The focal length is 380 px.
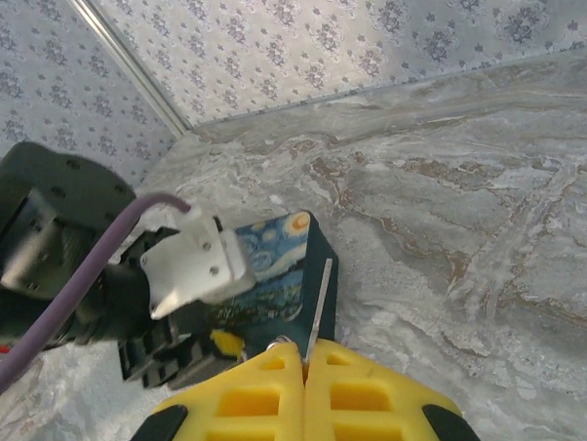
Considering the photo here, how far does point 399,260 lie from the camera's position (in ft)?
1.294

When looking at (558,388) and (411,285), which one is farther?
(411,285)

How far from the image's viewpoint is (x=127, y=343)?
0.289 metres

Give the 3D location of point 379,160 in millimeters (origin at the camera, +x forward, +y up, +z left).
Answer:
(521, 82, -119)

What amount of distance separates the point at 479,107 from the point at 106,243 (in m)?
0.489

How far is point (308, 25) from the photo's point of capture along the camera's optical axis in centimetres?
65.7

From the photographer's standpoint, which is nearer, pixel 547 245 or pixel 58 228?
pixel 58 228

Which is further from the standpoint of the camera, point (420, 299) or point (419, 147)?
point (419, 147)

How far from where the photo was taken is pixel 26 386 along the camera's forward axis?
549mm

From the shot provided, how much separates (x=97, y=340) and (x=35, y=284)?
78 millimetres

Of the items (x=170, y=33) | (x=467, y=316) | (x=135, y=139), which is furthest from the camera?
(x=135, y=139)

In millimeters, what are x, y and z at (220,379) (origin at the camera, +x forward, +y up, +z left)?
(74, -31, 14)

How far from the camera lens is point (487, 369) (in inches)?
11.29

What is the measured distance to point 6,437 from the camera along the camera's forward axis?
1.628ft

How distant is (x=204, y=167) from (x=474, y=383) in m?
0.625

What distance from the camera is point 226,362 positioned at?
302 millimetres

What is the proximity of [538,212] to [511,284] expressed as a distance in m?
0.084

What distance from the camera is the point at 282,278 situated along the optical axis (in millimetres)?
334

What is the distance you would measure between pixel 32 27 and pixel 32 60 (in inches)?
2.45

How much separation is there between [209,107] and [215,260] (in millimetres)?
743

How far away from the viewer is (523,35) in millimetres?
528

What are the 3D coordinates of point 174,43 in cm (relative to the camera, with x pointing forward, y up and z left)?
(81.4, 37.9, 25.6)

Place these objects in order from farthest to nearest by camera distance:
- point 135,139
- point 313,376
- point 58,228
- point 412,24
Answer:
point 135,139 → point 412,24 → point 58,228 → point 313,376
